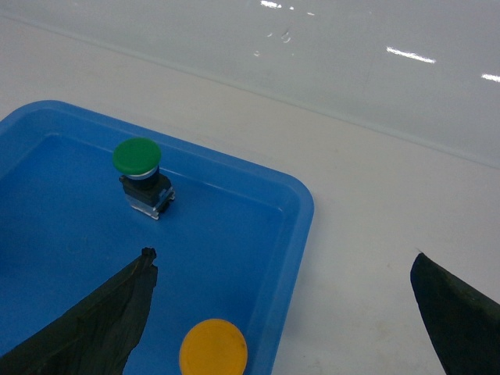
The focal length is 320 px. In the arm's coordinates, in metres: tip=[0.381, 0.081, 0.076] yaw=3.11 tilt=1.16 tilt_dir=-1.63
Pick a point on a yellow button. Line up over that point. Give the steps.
Yellow button: at (214, 349)
Going straight down, the gripper lands at: (250, 355)
Offset right in the image ≈ -0.023 m
Offset up in the image ≈ -0.006 m
Image right, in the arm's axes = (cos(yaw), sin(yaw)) = (cos(3.11), sin(3.11)) = (-1.000, 0.032)
Image up, in the arm's axes = (-sin(yaw), cos(yaw)) = (-0.032, -1.000)
Move = offset right · image right + offset up · image up = -0.023 · (-1.000, 0.032) + (-0.006) · (-0.032, -1.000) = (0.023, 0.005) m
Target = tip + move = (0.381, 0.081) + (0.023, 0.005) = (0.404, 0.086) m
Distance to move = √(0.023² + 0.005²) = 0.024 m
Lined up before the move (within 0.02 m)? 0.024 ≥ 0.02, so no
